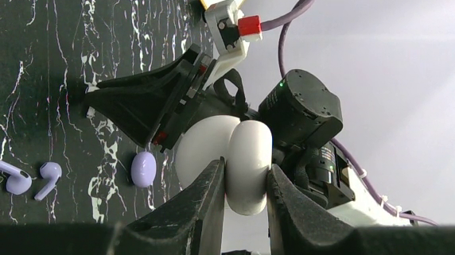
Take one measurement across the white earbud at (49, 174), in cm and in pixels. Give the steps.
True size ≈ 2.8 cm
Endpoints: (46, 194), (52, 162)
Size in pixels = √((52 - 46)² + (194 - 162)²) = 33 px
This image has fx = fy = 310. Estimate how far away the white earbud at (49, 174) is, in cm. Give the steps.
Depth = focal length × true size / size in pixels = 310 × 2.8 / 33 = 26.3 cm
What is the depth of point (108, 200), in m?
0.367
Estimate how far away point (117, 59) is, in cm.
38.1
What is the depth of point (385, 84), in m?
0.824
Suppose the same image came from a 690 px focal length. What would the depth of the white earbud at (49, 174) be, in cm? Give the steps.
Depth = focal length × true size / size in pixels = 690 × 2.8 / 33 = 58.5 cm
